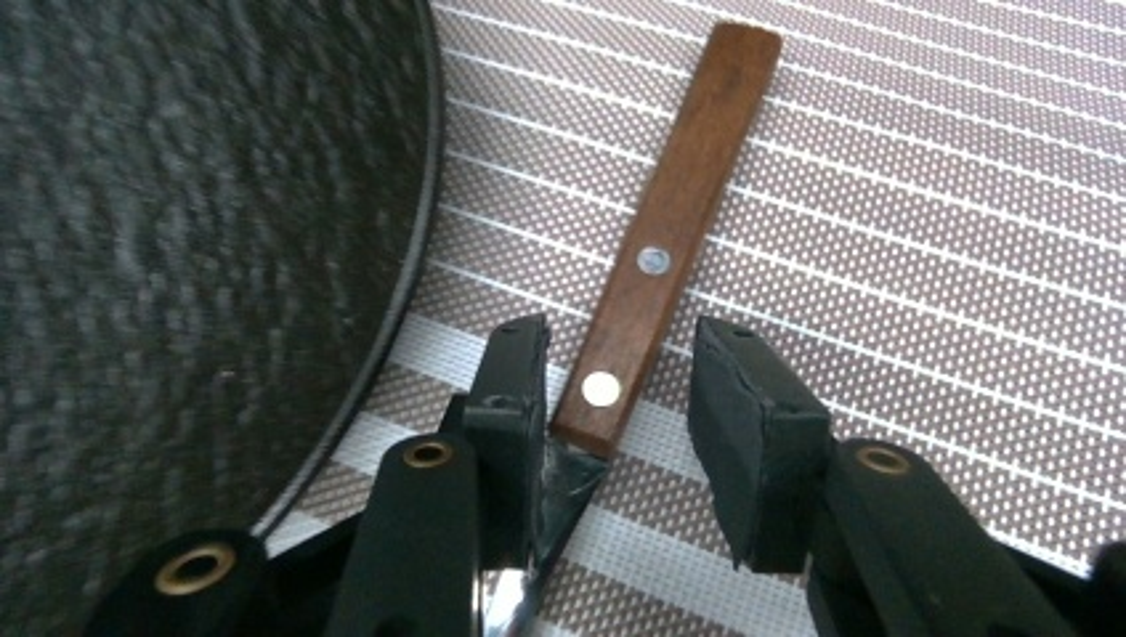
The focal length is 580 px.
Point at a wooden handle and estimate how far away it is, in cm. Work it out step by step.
Location: (678, 205)
Edge pixels: (633, 223), (697, 249)
Size in pixels = √((697 - 633)² + (249 - 223)²) = 69 px
Physical size ≈ 1.4 cm
Depth = focal length × physical size / size in pixels = 580 × 1.4 / 69 = 11.8 cm
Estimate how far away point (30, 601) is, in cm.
10.1
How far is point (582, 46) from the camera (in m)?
0.141
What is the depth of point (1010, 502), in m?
0.108
